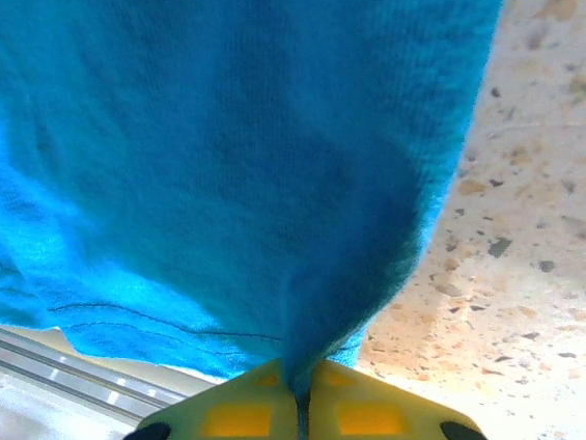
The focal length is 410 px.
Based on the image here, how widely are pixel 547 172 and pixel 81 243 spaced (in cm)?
9.9

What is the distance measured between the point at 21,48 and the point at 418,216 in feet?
0.246

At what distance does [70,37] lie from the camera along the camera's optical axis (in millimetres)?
67

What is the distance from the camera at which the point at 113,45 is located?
64 mm

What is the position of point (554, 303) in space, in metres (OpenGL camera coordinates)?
(0.042, -0.014, -0.064)

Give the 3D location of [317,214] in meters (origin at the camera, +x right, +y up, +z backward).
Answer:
(0.004, 0.001, -0.071)

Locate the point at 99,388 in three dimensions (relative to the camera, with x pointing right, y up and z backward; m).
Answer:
(-0.093, -0.081, -0.192)

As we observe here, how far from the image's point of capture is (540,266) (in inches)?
2.40

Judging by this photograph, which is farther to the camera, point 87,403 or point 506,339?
point 87,403

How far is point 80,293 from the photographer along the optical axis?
0.380 ft

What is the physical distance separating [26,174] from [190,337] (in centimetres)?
5.6

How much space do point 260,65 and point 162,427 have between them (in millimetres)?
57

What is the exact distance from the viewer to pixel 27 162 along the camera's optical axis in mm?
91

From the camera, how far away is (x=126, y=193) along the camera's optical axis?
0.276ft

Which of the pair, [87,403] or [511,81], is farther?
[87,403]

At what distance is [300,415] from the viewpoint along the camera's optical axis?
2.99 inches

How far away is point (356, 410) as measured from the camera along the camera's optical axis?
0.070 metres

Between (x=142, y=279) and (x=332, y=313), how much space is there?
0.049 meters

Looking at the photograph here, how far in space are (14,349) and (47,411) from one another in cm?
9.7

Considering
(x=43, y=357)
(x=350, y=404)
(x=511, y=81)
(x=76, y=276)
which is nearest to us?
(x=511, y=81)

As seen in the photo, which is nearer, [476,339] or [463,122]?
[463,122]

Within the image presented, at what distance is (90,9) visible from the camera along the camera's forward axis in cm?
6.2

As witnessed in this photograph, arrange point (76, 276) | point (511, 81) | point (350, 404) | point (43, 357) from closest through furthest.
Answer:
point (511, 81) → point (350, 404) → point (76, 276) → point (43, 357)
